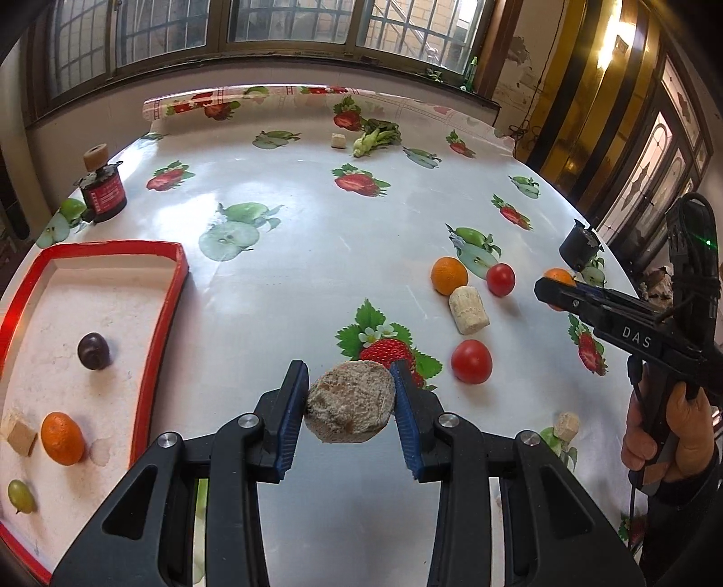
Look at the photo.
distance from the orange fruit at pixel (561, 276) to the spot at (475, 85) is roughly 54 inches
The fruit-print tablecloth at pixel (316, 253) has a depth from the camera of 10 inches.
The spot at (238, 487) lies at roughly 2 inches from the camera.
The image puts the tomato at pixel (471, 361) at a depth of 7 inches.
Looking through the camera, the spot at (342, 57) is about 36 inches away.
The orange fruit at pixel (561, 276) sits 7 inches from the camera.
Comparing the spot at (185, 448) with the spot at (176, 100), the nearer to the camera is the spot at (185, 448).
